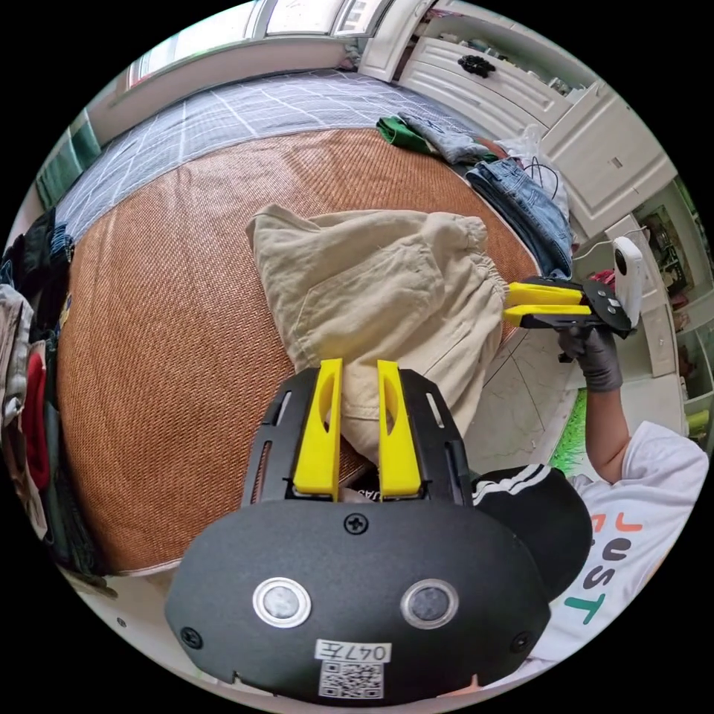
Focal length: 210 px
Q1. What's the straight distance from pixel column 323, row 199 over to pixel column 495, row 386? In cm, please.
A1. Somewhere around 208.5 centimetres.

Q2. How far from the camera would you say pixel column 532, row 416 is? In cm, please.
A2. Close to 191.2 centimetres.

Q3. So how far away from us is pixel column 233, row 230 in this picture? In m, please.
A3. I'd estimate 0.440 metres.

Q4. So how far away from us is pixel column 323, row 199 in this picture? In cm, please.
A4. Pixel column 323, row 199 sits about 52.7 centimetres away.

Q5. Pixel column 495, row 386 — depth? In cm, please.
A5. Pixel column 495, row 386 sits about 181.9 centimetres away.

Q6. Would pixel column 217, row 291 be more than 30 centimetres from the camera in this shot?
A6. yep

